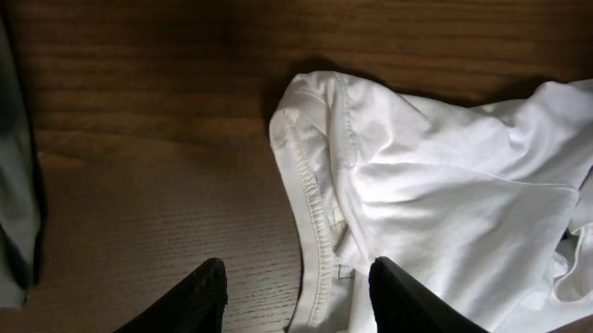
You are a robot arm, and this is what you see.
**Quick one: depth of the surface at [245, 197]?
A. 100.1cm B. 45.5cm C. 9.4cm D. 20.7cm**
D.

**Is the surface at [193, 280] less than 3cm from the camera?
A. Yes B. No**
B.

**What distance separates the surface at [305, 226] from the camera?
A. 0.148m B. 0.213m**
B.

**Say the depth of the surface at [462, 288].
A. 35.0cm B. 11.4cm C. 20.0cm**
C.

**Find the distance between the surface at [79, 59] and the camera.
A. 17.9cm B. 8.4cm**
A.

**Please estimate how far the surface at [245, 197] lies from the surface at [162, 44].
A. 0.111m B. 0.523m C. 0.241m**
A.

